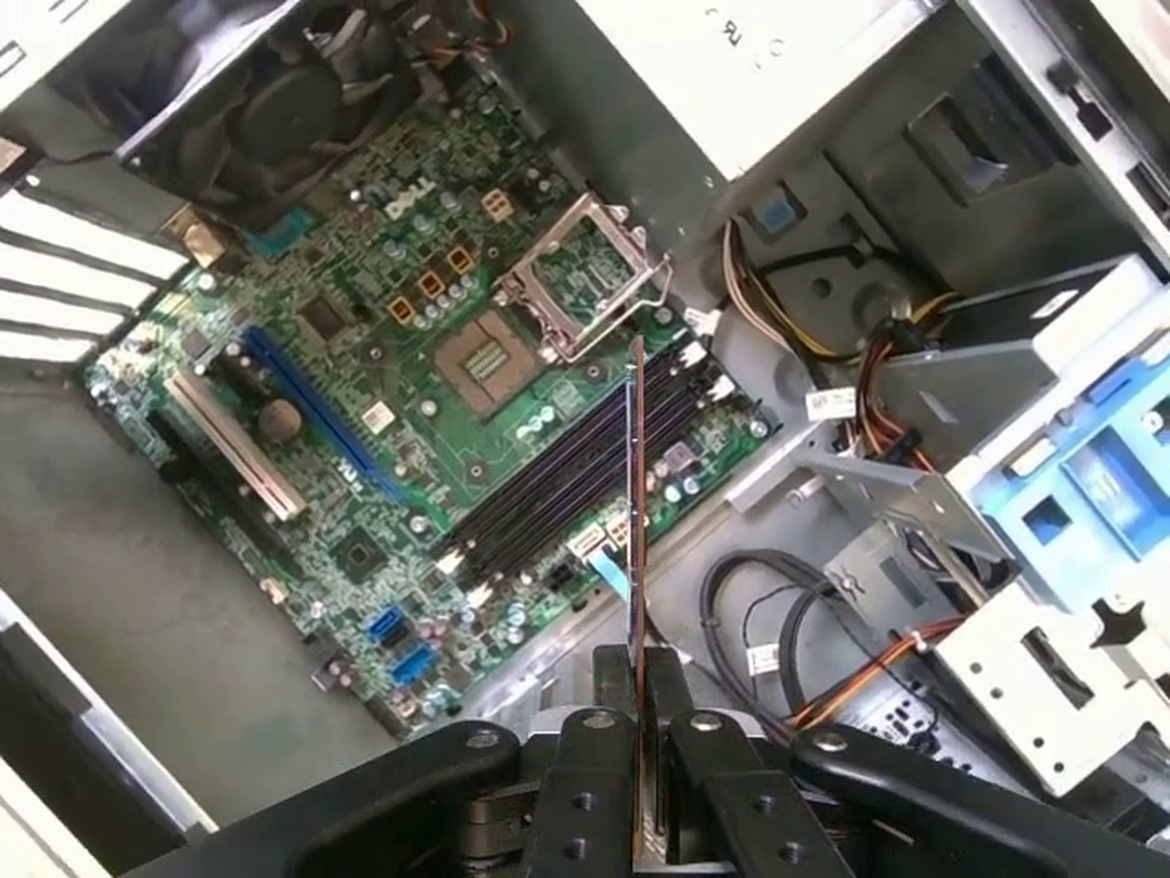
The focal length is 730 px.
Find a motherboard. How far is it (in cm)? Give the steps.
Pixel: (379, 401)
Endpoints: (241, 560), (645, 242)
Apparent size = √((645 − 241)² + (560 − 242)²) = 514 px
Real size ≈ 24.9 cm
Distance from the camera = focal length × real size / apparent size = 730 × 24.9 / 514 = 35.4 cm
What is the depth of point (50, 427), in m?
0.317
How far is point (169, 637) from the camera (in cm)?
28.7
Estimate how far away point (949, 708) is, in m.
0.323
